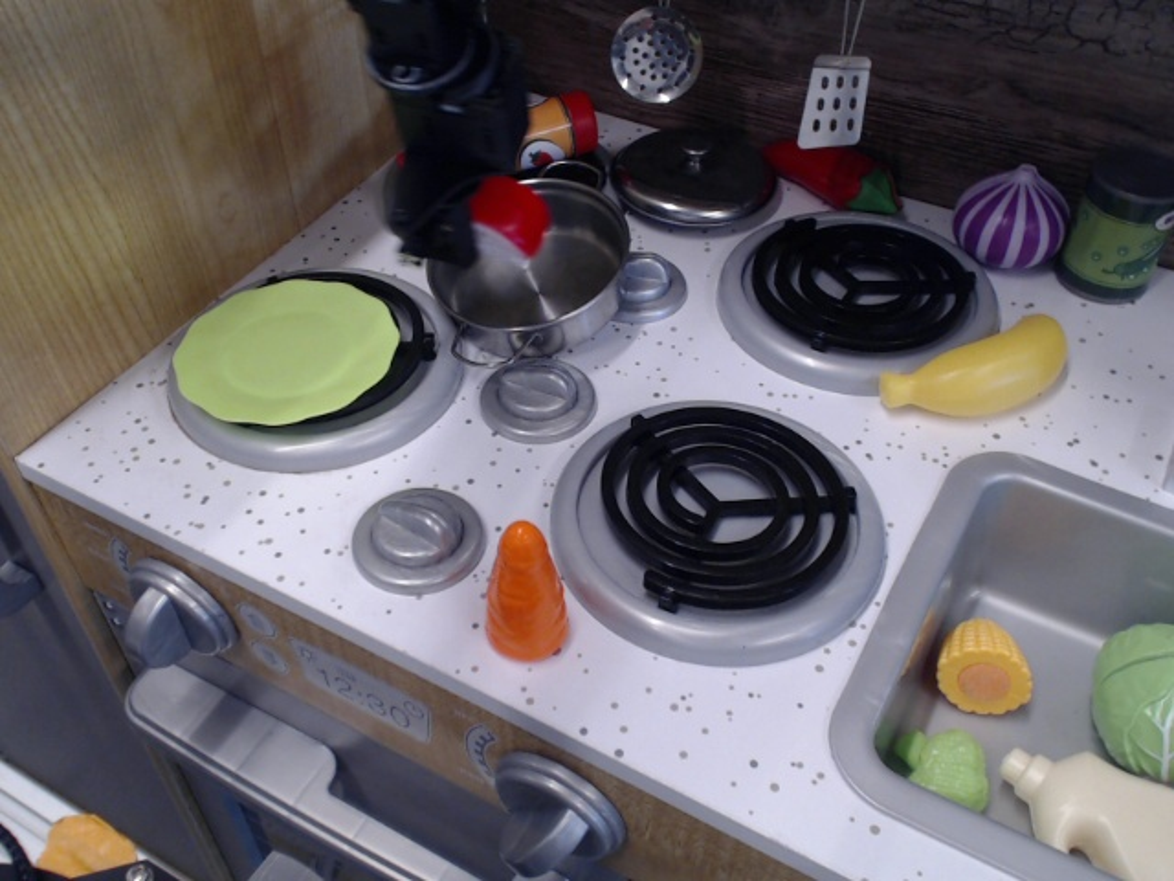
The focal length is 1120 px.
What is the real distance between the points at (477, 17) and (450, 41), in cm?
1.4
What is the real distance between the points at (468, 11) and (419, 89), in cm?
3.3
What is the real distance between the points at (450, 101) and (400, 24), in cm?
3.5
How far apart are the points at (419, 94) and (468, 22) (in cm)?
3.2
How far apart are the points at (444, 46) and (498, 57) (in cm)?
2.3
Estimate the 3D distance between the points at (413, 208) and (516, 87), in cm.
6.2
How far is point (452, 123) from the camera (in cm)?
43.0
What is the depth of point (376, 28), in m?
0.397
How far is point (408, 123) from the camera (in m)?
0.438
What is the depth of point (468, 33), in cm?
41.9
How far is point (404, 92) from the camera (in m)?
0.412
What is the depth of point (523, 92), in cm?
43.7
